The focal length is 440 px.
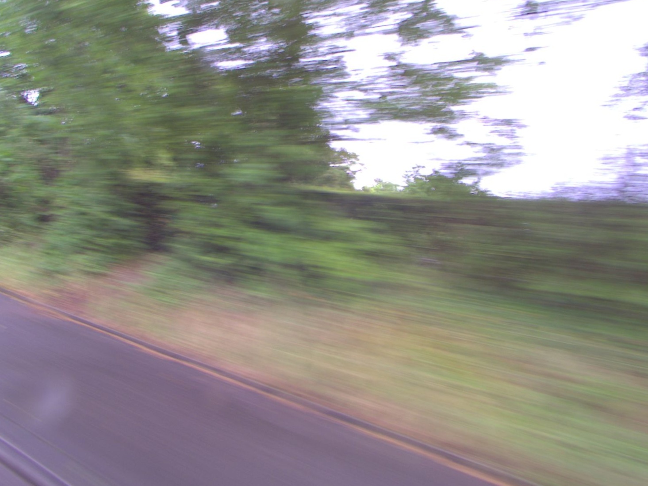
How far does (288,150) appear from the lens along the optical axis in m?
5.85

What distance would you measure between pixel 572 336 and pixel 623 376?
52 centimetres

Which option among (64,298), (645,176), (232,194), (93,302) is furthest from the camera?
(64,298)

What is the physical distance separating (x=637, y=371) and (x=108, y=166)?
8402 mm

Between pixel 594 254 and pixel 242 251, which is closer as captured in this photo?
pixel 594 254

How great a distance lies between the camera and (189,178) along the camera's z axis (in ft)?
20.1

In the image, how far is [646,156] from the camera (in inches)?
135

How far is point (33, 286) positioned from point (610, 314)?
8.28 metres

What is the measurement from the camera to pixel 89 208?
7555 mm

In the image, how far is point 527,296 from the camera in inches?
199

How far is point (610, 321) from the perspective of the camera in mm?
4192

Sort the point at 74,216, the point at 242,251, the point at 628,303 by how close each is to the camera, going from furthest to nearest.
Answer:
1. the point at 74,216
2. the point at 242,251
3. the point at 628,303

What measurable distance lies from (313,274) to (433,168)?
2067 mm

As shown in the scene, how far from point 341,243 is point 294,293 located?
0.91 metres

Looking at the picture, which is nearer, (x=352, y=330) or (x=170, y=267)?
(x=352, y=330)

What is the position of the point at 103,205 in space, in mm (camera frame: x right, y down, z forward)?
(-3966, -649, 7627)

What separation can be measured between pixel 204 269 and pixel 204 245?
1.08 ft

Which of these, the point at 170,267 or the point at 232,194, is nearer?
the point at 232,194

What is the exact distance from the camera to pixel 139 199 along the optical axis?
10.1 meters

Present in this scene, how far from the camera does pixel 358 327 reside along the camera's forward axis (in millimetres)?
4678

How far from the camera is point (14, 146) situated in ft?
32.6

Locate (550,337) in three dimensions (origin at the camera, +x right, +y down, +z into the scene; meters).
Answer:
(2.09, 0.84, 4.16)

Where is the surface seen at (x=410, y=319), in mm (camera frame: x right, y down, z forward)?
(904, 775, 4639)
